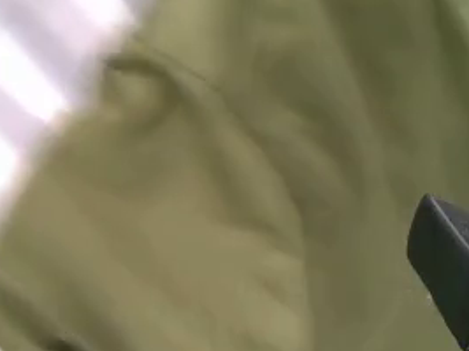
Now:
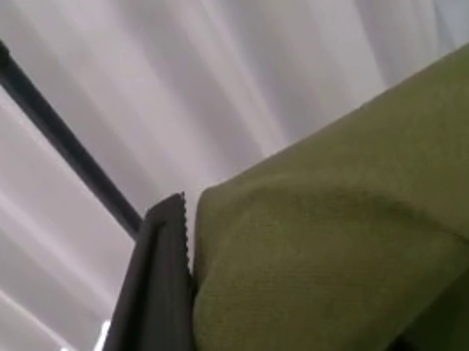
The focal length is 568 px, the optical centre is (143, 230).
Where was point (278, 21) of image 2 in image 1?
[78, 53]
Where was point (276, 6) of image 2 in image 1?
[72, 39]
